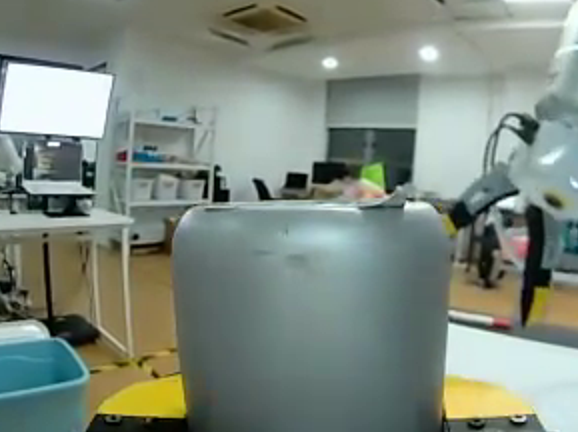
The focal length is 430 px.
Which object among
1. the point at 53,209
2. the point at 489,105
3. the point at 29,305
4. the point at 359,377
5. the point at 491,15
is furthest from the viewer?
the point at 489,105

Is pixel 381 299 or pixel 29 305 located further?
pixel 29 305

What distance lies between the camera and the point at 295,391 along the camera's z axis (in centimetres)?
6.6

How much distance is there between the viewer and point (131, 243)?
14.688ft

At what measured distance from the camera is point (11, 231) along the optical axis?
145.6 centimetres

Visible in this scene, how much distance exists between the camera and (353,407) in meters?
0.07

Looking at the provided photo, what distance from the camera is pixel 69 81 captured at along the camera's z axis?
1.93m

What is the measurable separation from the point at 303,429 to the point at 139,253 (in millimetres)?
4607

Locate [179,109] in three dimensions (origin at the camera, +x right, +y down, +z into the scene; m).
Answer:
(-1.367, -1.299, 4.977)

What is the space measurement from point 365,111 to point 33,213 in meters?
4.65

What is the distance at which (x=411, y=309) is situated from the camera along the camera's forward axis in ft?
0.23

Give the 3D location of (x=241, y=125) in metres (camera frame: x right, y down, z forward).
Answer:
(-0.654, -1.215, 5.577)

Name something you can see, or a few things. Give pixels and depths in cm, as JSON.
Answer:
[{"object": "probe", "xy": [311, 303], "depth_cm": 6.5}]

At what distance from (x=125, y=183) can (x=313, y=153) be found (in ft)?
9.44

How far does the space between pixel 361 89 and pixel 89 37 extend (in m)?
3.75

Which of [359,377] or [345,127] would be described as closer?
[359,377]

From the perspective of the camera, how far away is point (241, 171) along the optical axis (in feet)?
18.60

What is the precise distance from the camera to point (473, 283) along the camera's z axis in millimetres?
4112
